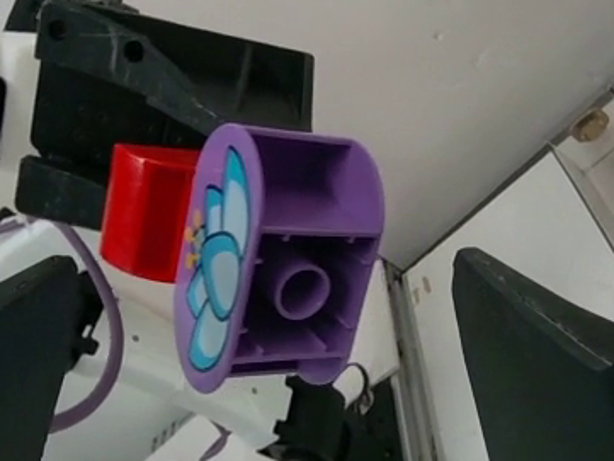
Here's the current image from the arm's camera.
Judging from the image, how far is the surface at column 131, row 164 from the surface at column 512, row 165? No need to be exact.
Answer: 77 centimetres.
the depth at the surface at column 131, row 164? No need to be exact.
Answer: 17 centimetres.
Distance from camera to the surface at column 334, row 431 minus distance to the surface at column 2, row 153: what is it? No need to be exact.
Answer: 38 centimetres.
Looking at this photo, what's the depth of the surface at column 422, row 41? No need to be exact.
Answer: 76 centimetres.
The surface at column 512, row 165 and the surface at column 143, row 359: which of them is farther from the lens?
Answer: The surface at column 512, row 165.
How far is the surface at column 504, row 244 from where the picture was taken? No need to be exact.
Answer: 75 centimetres.
